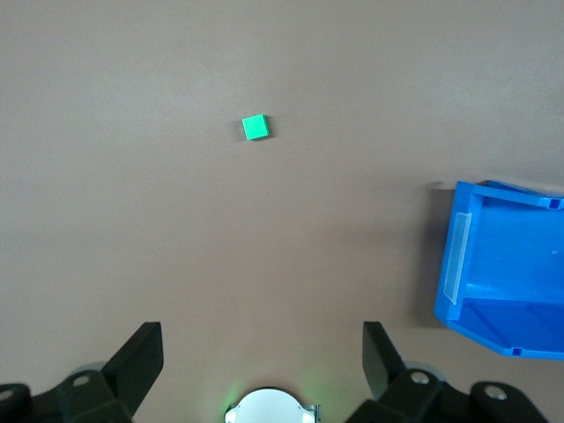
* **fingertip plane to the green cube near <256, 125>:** 40.0 cm.
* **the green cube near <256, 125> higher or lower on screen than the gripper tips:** Higher.
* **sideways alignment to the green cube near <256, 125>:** 3.6 cm left.
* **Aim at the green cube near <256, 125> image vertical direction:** Up.
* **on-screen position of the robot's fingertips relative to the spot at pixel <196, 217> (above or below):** Below.
